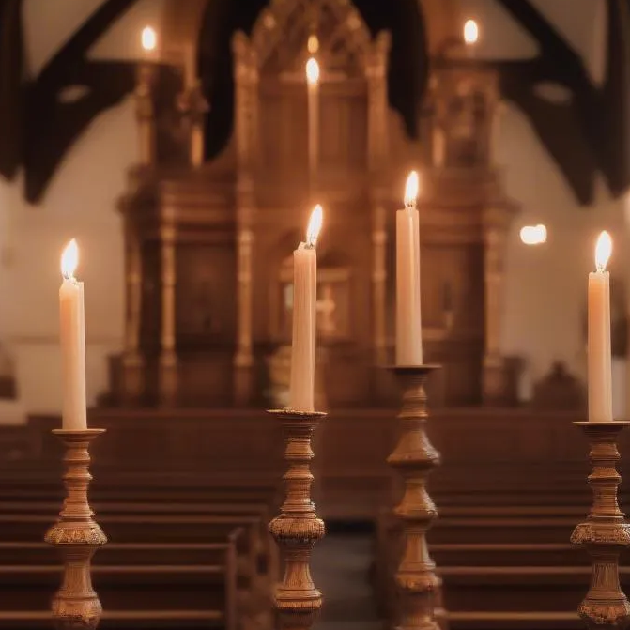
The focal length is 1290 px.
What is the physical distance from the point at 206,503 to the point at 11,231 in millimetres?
10799

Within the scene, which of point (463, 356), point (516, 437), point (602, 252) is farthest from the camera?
point (463, 356)

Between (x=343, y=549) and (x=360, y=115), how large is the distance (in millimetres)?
7104

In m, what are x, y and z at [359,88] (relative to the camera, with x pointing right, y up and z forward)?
(0.52, 2.68, 15.36)

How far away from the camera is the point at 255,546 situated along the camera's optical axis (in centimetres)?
614

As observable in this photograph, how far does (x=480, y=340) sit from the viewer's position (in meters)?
15.0

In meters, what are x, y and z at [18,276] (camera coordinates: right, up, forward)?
(-3.85, 0.50, 16.77)

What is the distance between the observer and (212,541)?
16.8 feet

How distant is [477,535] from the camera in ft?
17.1

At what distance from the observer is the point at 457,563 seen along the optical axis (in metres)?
4.52

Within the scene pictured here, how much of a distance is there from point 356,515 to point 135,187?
7.13 metres

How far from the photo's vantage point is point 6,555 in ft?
15.1

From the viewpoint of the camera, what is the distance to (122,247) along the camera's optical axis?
664 inches

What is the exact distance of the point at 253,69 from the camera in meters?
15.2

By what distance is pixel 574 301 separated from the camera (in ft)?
54.3

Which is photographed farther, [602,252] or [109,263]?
[109,263]

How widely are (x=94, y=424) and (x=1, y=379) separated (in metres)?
4.20

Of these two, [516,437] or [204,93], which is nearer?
[516,437]

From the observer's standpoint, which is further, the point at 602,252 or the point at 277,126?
the point at 277,126

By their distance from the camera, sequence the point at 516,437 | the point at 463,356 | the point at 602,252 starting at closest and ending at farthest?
the point at 602,252 → the point at 516,437 → the point at 463,356

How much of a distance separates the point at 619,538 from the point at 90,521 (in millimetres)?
667

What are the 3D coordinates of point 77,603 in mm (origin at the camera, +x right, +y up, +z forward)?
(-299, -363, 1622)

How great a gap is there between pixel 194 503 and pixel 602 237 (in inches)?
203
